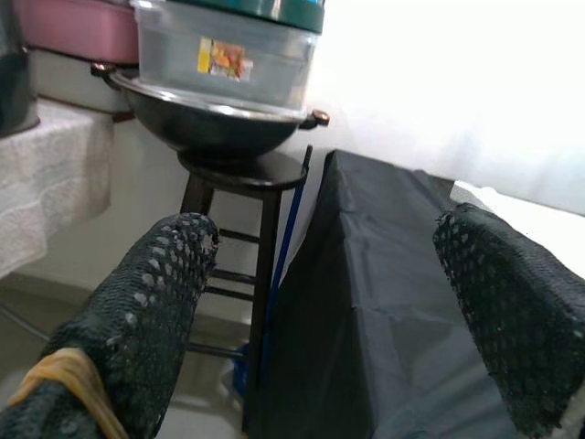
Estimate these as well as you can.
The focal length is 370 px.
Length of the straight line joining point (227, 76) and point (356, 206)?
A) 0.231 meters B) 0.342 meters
B
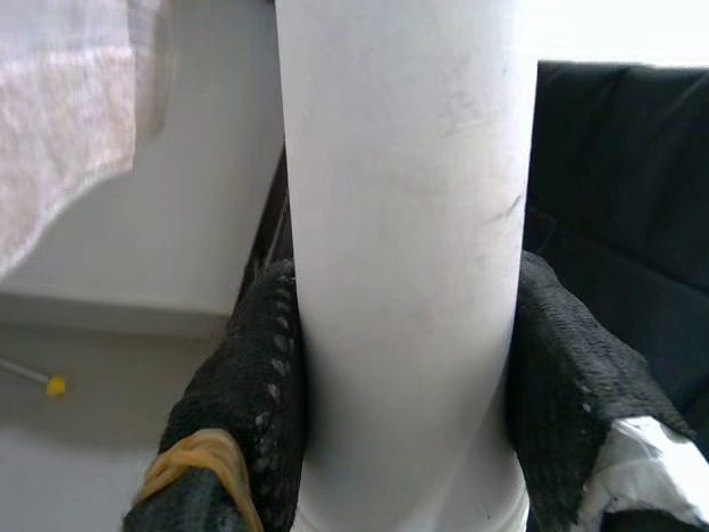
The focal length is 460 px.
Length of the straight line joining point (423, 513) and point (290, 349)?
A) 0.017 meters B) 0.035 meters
B
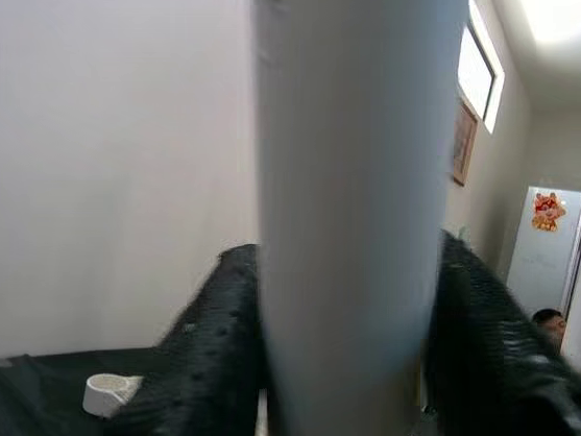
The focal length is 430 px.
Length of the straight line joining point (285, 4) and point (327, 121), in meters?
0.019 meters
